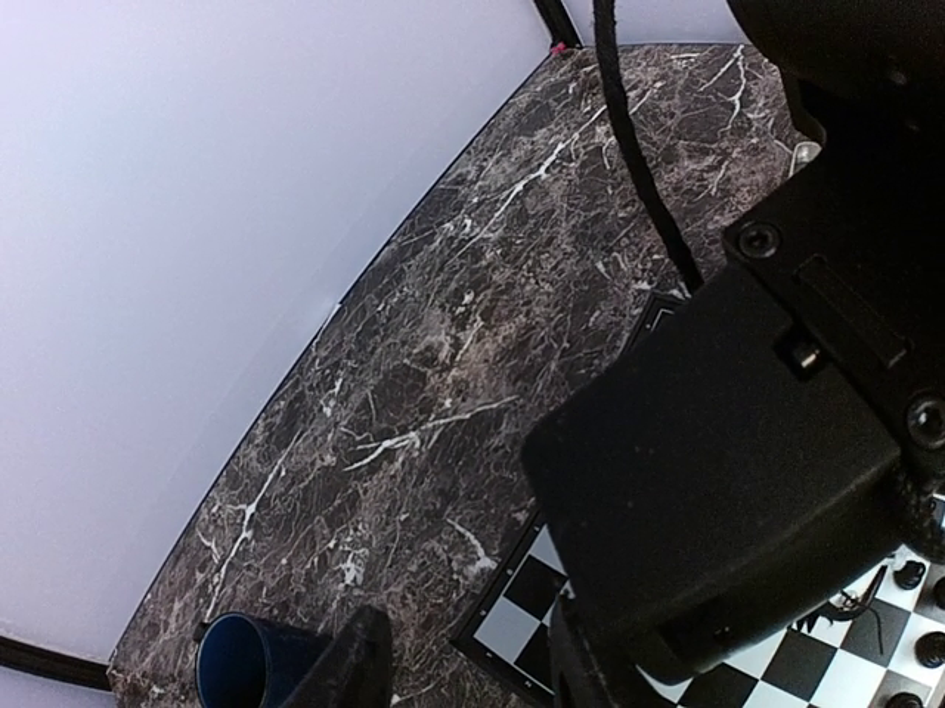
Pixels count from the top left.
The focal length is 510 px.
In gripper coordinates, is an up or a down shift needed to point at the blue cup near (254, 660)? down
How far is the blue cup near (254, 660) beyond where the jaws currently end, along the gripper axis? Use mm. about 141 millimetres
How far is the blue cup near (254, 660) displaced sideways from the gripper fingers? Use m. left: 0.167 metres
